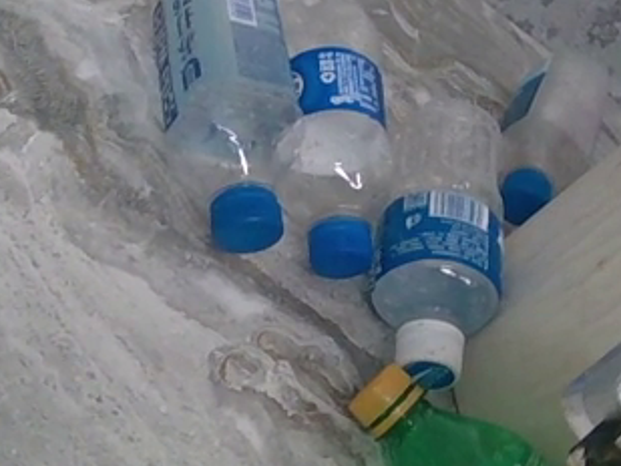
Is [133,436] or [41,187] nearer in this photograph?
[133,436]

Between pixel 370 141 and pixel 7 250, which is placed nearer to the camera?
pixel 7 250

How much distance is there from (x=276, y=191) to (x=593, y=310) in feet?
0.491

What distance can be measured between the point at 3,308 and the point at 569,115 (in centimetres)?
37.7

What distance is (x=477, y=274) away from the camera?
14.79 inches

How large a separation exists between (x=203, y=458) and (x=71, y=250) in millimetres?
105

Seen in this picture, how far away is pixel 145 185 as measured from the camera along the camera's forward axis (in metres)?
0.371

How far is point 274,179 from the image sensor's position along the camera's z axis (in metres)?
0.375

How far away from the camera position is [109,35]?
16.10 inches

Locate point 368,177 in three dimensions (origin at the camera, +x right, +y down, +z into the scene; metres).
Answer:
(0.027, -0.027, 0.390)

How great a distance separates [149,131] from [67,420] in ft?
0.515

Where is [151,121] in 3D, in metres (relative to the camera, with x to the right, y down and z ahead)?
(-0.080, -0.056, 0.395)

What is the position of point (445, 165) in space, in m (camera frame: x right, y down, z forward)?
(0.069, -0.035, 0.423)

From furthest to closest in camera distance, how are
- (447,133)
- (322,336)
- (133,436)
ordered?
(447,133) > (322,336) > (133,436)

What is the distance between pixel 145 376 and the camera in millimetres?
320

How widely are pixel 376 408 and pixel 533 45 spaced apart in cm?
42.8

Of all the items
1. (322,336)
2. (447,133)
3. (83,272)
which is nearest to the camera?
(83,272)

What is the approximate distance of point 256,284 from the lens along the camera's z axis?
378 millimetres

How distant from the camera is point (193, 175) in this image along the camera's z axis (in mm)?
368

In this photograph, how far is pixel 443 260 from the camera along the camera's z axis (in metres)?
0.374

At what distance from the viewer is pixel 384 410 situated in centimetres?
33.7

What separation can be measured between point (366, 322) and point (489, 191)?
9.2 cm

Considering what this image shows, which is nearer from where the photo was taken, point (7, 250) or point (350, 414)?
point (7, 250)
